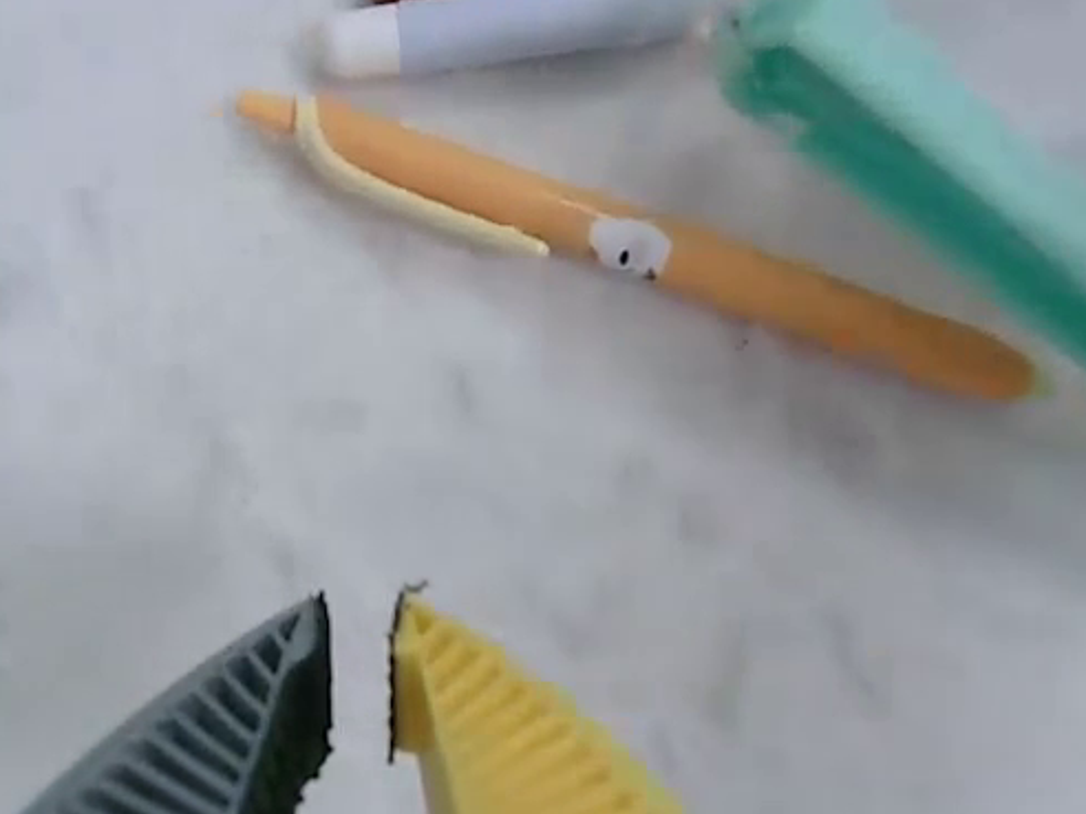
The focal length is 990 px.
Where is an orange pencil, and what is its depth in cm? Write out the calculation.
Pixel: (475, 195)
Opposite edges: (241, 113), (1035, 388)
Size in pixels = √((1035 - 241)² + (388 - 113)²) = 840 px
Physical size ≈ 15.2 cm
Distance = focal length · physical size / size in pixels = 990 · 15.2 / 840 = 17.9 cm
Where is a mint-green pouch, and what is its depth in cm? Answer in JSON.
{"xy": [932, 71], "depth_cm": 13.6}
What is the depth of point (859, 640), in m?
0.182
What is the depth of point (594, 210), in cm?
18.3
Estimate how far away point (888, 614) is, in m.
0.182
